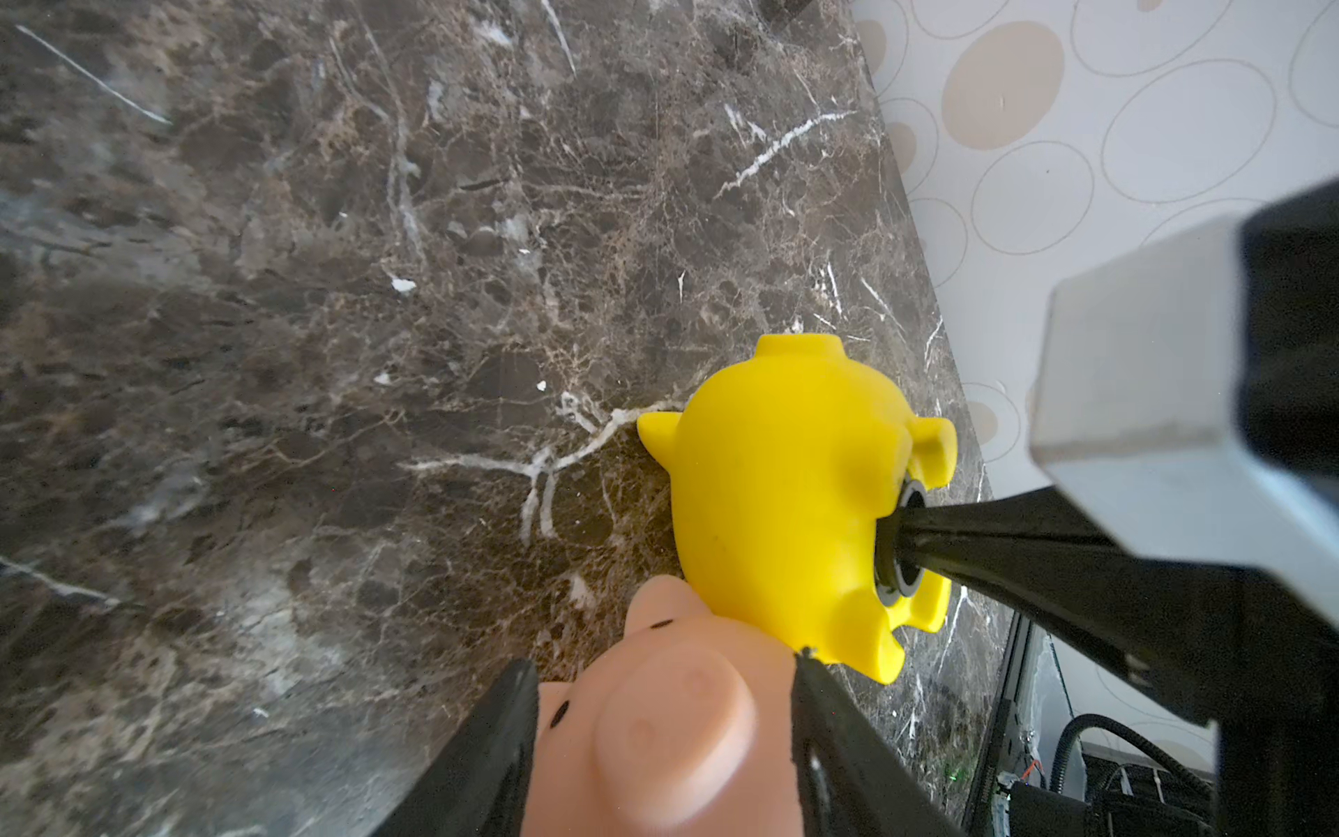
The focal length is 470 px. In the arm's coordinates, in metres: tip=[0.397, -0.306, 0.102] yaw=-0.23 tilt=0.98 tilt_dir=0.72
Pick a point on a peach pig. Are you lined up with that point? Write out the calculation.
Peach pig: pixel (674, 733)
Going straight down, the gripper lands at: (493, 634)
Gap right in the picture ≈ 0.009 m
Gap up in the picture ≈ -0.011 m
Picture right, in the arm's axes = (cos(yaw), sin(yaw)) = (cos(-0.23), sin(-0.23)) = (0.974, -0.228)
Picture up, in the arm's axes = (-sin(yaw), cos(yaw)) = (0.228, 0.974)
Move = gap right × picture right + gap up × picture up = 0.009 × (0.974, -0.228) + (-0.011) × (0.228, 0.974) = (0.006, -0.013) m
New position = tip + move = (0.397, -0.306) + (0.006, -0.013) = (0.403, -0.319) m
Length of the move = √(0.006² + (-0.013)²) = 0.014 m
Lined up (within 0.02 m)? 0.014 < 0.02, so yes
